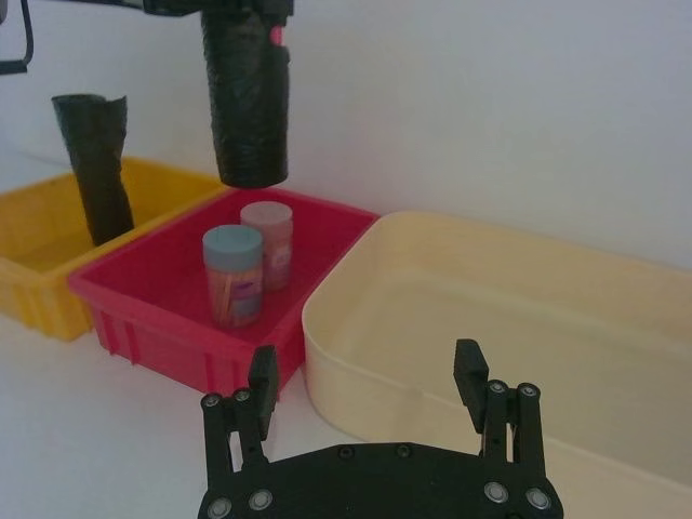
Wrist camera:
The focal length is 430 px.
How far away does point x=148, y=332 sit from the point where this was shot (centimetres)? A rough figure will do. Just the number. 31
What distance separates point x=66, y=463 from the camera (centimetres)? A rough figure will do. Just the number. 27
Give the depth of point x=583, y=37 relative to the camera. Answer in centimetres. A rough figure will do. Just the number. 37
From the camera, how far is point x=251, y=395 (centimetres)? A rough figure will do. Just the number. 15
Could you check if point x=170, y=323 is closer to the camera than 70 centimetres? yes
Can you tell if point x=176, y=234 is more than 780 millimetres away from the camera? no
